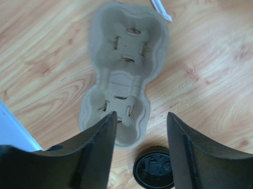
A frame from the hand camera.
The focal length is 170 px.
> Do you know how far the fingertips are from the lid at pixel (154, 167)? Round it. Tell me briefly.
Measured at the fingertips, my distance to the lid at pixel (154, 167) is 22 cm.
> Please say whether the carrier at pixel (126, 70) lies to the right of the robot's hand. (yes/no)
no
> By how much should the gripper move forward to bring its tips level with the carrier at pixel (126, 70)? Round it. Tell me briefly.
To be level with the carrier at pixel (126, 70), the gripper must still advance 10 cm.
